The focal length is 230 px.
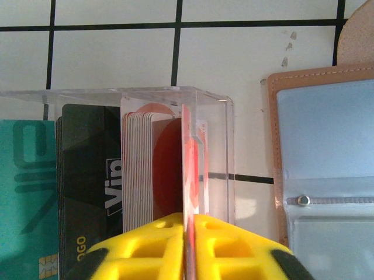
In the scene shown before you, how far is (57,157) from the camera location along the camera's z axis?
10.9 cm

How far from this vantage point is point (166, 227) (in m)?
0.080

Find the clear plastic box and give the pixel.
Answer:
(117, 94)

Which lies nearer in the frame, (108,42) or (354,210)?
(354,210)

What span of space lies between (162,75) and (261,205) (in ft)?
0.360

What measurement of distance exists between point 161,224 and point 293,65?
0.409ft

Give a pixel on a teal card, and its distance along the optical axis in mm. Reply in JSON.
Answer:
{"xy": [23, 193], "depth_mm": 112}

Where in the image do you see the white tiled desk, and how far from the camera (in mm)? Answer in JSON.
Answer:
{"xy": [112, 58], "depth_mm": 167}

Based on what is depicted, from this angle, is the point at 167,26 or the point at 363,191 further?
the point at 167,26

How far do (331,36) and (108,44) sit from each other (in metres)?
0.147

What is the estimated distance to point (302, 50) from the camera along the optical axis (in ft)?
0.466

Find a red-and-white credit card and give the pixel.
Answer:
[188, 158]

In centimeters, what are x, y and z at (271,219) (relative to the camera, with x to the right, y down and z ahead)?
(5.5, 5.0, 14.8)

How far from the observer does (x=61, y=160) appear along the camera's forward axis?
109 mm

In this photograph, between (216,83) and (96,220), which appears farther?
(216,83)

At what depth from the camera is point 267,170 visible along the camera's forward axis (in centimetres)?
14.7

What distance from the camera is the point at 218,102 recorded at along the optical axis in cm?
14.5

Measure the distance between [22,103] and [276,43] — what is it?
193mm

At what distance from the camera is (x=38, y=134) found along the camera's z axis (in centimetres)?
11.5

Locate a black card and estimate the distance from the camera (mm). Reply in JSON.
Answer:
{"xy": [88, 175], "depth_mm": 113}

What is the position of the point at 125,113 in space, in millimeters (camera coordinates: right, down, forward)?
(-28, -13, 107)

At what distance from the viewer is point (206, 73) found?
0.504 feet

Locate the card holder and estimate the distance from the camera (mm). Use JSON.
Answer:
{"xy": [327, 152], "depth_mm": 136}
